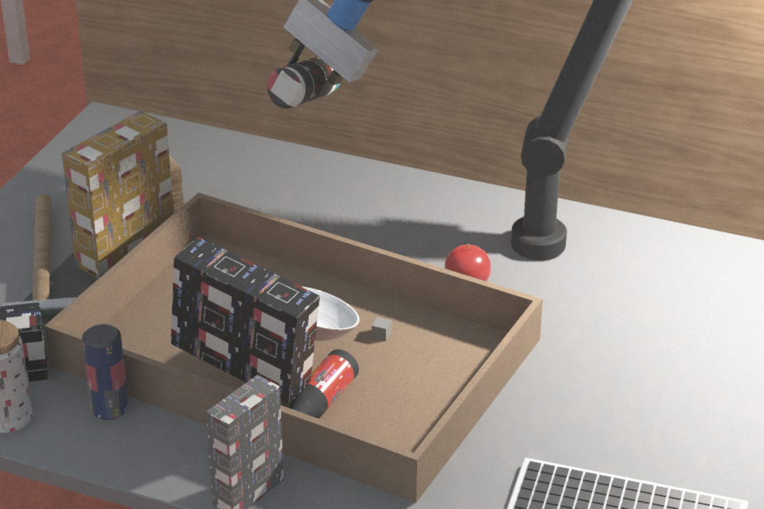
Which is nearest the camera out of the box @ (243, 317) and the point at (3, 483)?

the box @ (243, 317)

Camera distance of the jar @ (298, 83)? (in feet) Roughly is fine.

approximately 9 feet

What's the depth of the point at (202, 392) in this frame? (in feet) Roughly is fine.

approximately 8 feet

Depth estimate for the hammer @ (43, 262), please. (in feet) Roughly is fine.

approximately 9 feet

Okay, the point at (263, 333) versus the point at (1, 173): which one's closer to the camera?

the point at (263, 333)

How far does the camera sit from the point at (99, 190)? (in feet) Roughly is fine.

approximately 9 feet

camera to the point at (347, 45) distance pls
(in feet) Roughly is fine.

approximately 9 feet

